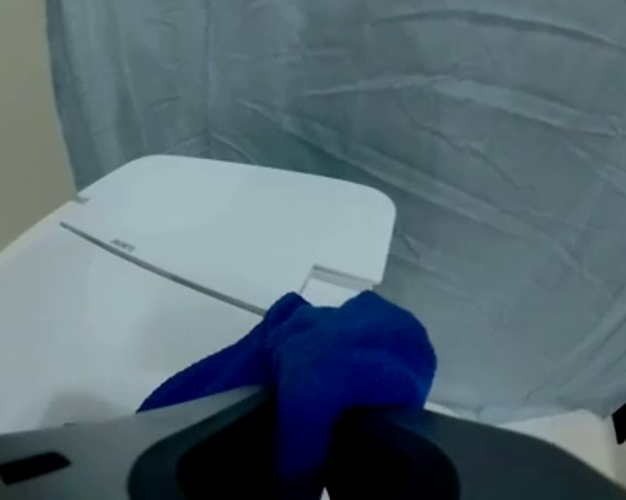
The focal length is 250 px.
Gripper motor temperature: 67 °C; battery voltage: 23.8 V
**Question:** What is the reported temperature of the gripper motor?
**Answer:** 67 °C

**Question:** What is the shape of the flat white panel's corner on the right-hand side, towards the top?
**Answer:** The corner is rounded.

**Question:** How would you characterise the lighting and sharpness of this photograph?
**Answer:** Dim and somewhat blurry

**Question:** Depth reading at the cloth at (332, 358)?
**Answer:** 93 mm

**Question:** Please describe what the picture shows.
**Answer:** A gripper holds a blue cloth near a smooth white object with a flat panel, in front of a wrinkled grey-blue sheet of material.

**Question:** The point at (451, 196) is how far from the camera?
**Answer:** 319 mm

